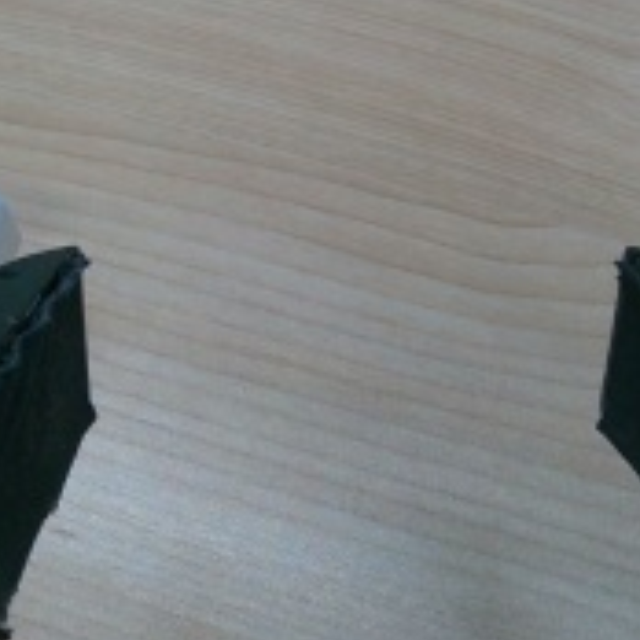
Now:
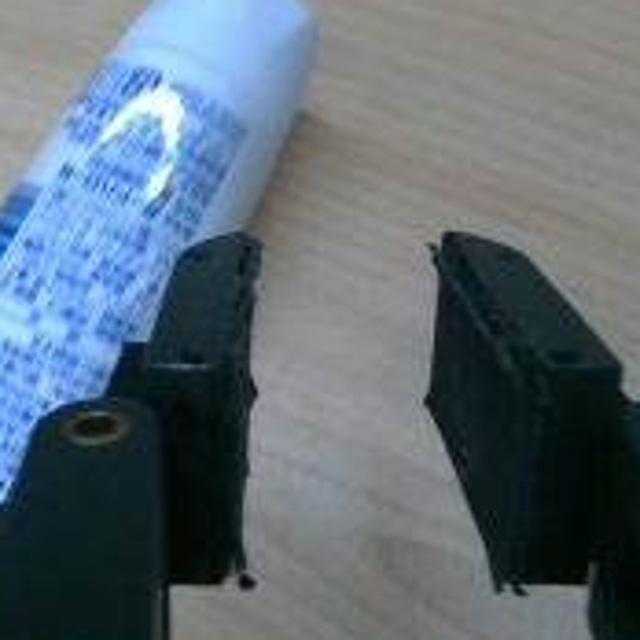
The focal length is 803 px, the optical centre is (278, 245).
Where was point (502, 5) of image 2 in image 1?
[238, 142]
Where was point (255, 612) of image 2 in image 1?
out of view
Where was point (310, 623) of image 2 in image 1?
out of view
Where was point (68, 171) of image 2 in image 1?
out of view
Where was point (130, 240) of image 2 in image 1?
out of view
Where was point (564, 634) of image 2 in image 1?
out of view
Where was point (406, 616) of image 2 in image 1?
out of view
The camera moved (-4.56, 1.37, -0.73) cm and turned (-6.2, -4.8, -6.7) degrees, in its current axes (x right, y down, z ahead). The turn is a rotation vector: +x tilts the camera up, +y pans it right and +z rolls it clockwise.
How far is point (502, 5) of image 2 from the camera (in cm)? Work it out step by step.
Match in image 1: (238, 142)
Lens distortion: small
Corrected for the turn = (238, 142) rotated by (6.2, 4.8, 6.7) degrees = (323, 52)
Shift in x = 323 - 502 = -179 px
Pixels from centre = 323 - 278 = 45 px
Depth = (focal length * move right - pixels from centre * move ahead) / shift = (803 * (-4.56) - 45 * (-0.73)) / (-179) = (-3661.68 - (-32.85)) / (-179) = -3628.83 / (-179) = 20.3 cm
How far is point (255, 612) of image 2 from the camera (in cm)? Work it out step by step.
Match in image 1: out of view, so can't triangulate
Depth by eye: about 13.6 cm
